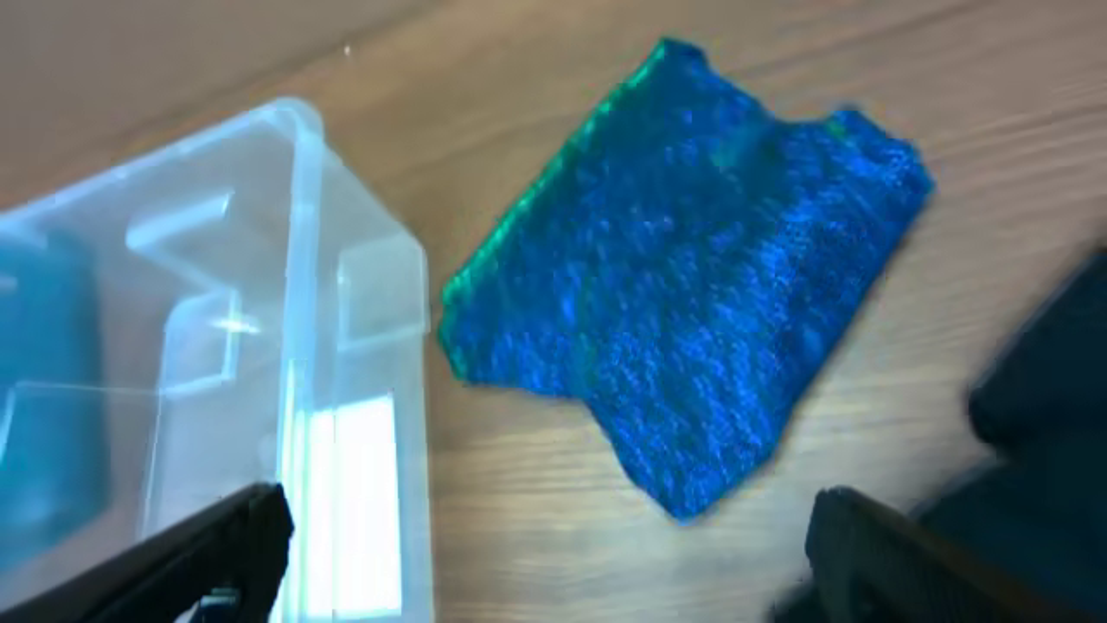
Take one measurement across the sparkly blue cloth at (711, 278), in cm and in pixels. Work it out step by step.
Physical span ~ 18.2 cm
Edges: (545, 171), (827, 354)
Apparent span = sqrt((827 - 545)**2 + (354 - 171)**2) = 336 px
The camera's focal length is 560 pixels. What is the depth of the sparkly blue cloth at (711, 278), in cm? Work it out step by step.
Distance = focal length * physical span / apparent span = 560 * 18.2 / 336 = 30.3 cm
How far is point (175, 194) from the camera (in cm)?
33.3
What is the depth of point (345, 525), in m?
0.347
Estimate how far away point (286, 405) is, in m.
0.226
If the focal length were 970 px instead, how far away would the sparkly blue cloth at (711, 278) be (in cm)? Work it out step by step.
Distance = focal length * physical span / apparent span = 970 * 18.2 / 336 = 52.5 cm
